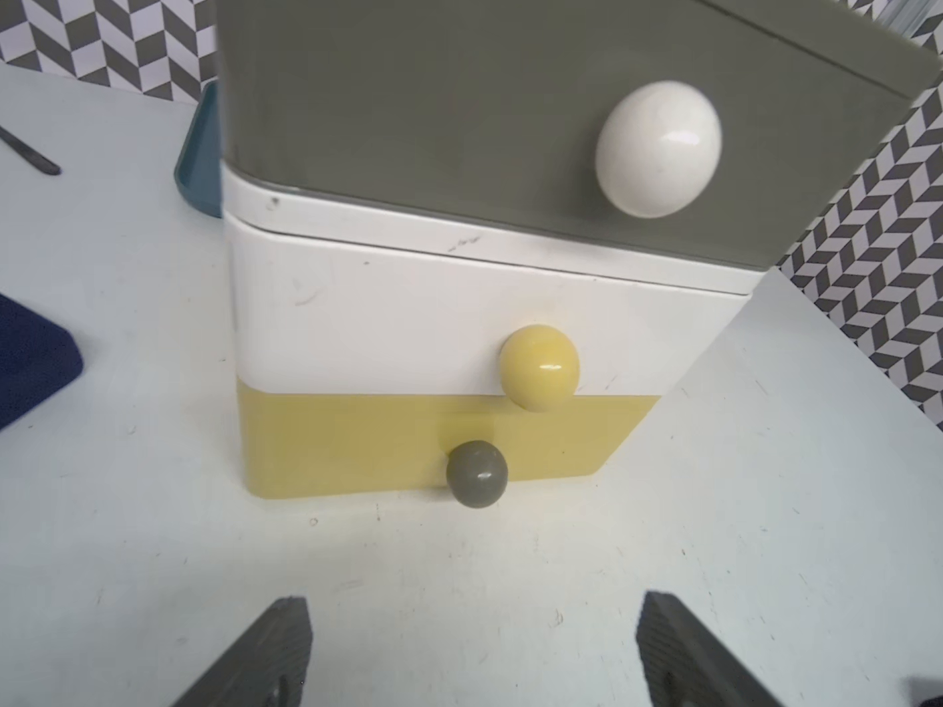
- In the photo, compared with the white knob located at 662,129, is the yellow knob located at 537,355 down or up?
- Down.
- Quick one: is the white knob located at 662,129 farther from the lens than the yellow knob located at 537,355, or closer?
- Closer.
- The gripper's maximum opening is 40mm. Is the yellow knob located at 537,355 narrow enough to go between the fingers?
- Yes.
- To be centred horizontally in the shot, must the white knob located at 662,129 move to the right or to the left?
- Left.
- Would a 47mm gap between the fingers be too small for the white knob located at 662,129?
- No.
